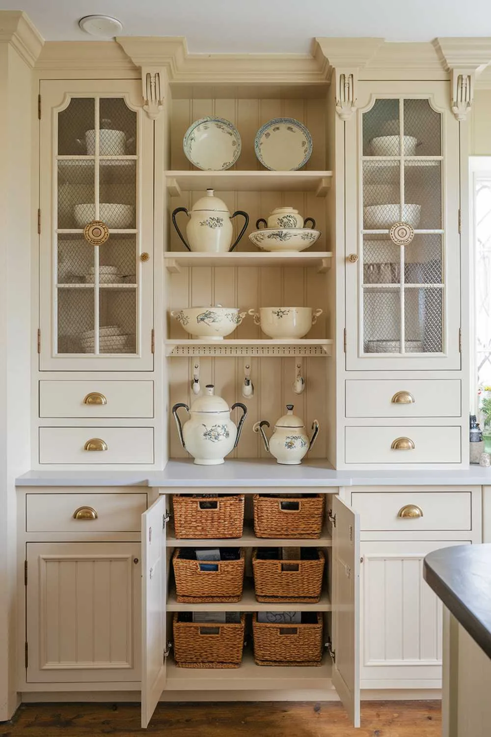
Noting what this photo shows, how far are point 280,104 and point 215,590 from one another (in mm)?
2047

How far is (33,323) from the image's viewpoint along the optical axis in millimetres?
2348

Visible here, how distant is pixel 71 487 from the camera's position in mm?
2227

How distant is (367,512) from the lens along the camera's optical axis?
223cm

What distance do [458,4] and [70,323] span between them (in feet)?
5.93

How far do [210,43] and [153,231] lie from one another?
0.75 m

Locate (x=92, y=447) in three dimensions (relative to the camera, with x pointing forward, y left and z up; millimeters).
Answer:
(2346, 598, -308)

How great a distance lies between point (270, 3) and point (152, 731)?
8.43 feet

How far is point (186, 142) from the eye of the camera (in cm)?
246

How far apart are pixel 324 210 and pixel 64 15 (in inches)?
49.2

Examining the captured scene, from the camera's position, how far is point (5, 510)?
2143mm

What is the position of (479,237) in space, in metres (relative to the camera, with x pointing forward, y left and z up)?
(2.76, -1.08, 0.60)

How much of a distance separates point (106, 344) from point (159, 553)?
826mm

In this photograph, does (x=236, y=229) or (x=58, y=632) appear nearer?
(x=58, y=632)

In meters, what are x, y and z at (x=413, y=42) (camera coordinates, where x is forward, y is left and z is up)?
(2.32, -0.65, 1.26)

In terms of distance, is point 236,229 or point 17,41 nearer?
point 17,41

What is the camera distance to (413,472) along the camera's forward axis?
2.30m

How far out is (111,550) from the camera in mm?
2227

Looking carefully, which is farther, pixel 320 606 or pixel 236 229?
pixel 236 229

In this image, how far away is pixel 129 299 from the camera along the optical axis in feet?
7.76

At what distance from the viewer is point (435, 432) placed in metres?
2.37
